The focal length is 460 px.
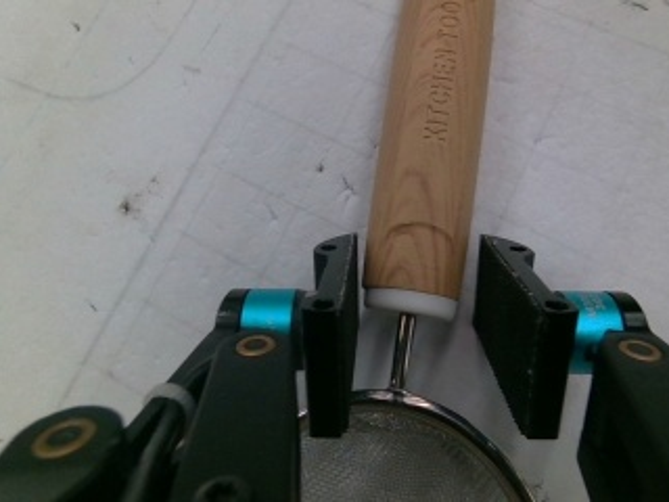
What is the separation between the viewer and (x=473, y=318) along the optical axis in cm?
10.6

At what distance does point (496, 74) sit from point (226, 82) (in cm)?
7.3

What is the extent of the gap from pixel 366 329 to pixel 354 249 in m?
0.027

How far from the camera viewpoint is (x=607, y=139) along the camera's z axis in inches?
4.31

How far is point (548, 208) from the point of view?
0.357 feet

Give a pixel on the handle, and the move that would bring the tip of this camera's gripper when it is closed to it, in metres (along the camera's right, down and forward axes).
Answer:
(431,157), offset (-0.001, -0.026, -0.025)

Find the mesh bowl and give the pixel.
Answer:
(402,461)

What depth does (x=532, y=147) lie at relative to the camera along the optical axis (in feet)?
0.368

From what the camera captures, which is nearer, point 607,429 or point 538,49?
point 607,429

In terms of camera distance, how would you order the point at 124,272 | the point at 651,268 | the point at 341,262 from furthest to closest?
the point at 124,272
the point at 651,268
the point at 341,262

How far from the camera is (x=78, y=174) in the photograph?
0.130 meters

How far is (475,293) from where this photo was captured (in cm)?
10.2

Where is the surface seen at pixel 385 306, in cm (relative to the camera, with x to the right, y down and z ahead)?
(1.0, 1.0, 8.4)

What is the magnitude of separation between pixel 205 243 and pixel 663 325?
11.4 centimetres

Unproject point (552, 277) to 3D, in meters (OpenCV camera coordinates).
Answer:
(0.053, 0.006, 0.106)

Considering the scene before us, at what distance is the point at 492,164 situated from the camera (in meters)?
0.113

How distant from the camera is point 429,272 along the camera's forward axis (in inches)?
3.28

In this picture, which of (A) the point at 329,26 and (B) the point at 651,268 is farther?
(A) the point at 329,26

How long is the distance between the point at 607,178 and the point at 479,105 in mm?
41
